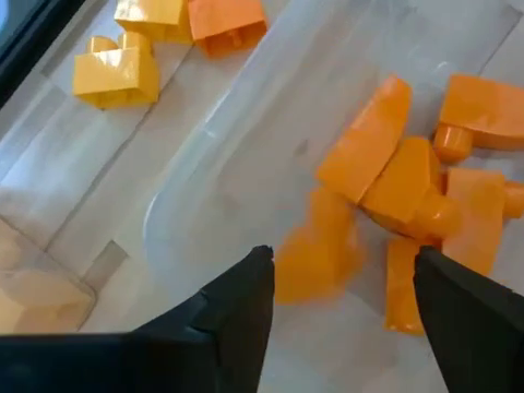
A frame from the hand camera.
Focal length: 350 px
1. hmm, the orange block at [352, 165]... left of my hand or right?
Right
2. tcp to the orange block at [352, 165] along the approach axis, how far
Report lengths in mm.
151 mm
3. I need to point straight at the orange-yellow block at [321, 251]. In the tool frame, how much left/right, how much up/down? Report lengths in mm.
Left by 5 mm, down by 58 mm
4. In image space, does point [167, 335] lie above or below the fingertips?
Below
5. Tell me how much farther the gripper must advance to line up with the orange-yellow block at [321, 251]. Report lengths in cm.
11.4 cm
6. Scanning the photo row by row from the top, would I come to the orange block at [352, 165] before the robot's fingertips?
Yes
